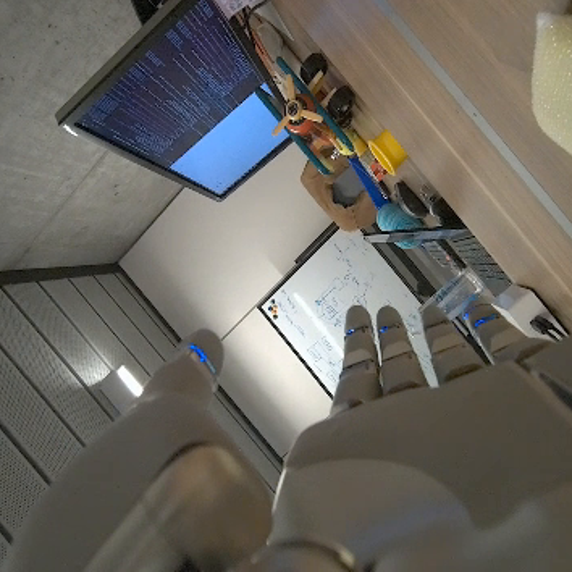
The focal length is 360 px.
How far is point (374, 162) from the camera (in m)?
0.870
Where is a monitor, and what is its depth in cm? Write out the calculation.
Location: (170, 109)
Endpoints: (136, 163), (252, 47)
Size in the image = √((252 - 136)² + (163 - 47)²) = 164 px
Actual size ≈ 36.1 cm
Distance = focal length × actual size / size in the image = 360 × 36.1 / 164 = 79.2 cm
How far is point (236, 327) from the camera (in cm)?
248.2
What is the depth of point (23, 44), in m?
1.082
